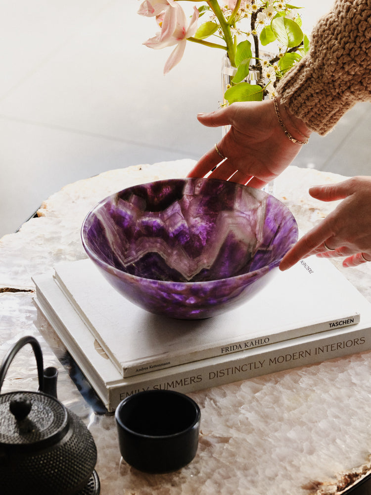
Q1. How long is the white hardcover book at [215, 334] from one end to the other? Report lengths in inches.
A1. The actual length of the white hardcover book at [215, 334] is close to 11.0in.

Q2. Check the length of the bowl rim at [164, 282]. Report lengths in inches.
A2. Judging from the image, the bowl rim at [164, 282] is about 8.0in long.

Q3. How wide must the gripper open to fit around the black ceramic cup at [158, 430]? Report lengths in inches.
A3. The breadth of the black ceramic cup at [158, 430] is about 2.8in.

